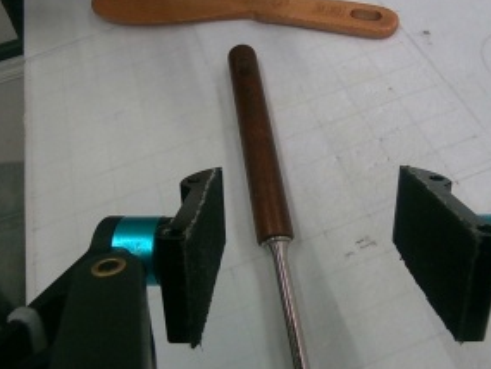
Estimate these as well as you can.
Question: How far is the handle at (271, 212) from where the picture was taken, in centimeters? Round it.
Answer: Its depth is about 17 centimeters.

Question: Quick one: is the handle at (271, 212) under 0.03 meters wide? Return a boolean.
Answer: True

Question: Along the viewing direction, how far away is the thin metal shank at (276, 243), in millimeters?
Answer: Looks like 170 millimeters.

